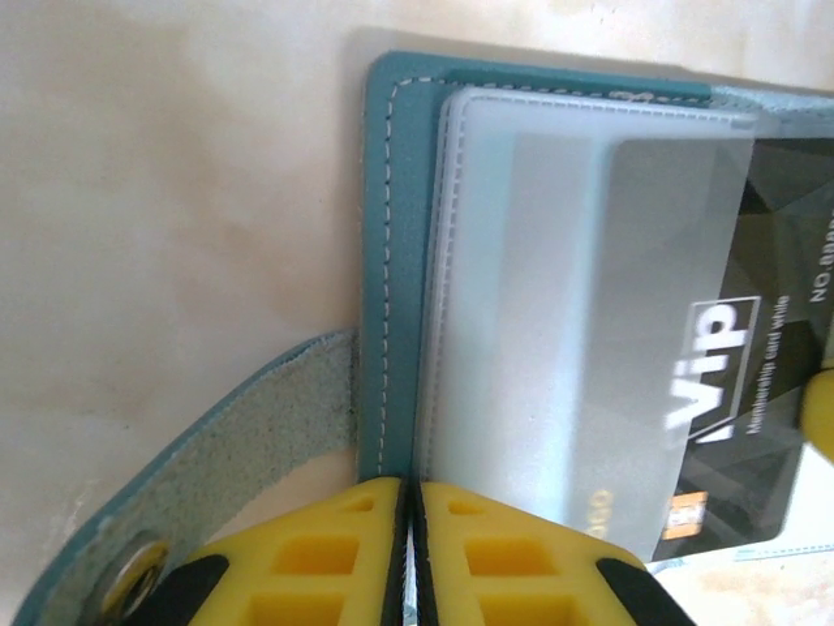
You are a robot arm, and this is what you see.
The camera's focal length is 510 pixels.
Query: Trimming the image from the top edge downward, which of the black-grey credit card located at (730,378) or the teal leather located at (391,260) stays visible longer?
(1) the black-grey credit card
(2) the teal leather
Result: 1
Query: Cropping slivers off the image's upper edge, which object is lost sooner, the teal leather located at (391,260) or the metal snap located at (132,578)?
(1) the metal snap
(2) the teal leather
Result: 2
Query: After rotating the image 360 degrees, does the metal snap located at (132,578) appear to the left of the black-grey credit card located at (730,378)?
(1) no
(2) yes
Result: 2
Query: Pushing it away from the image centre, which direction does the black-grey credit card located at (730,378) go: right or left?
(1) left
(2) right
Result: 2
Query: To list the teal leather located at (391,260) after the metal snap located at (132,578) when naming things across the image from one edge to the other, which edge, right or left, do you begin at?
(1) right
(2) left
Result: 2
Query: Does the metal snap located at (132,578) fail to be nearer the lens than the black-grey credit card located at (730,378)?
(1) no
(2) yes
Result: 1
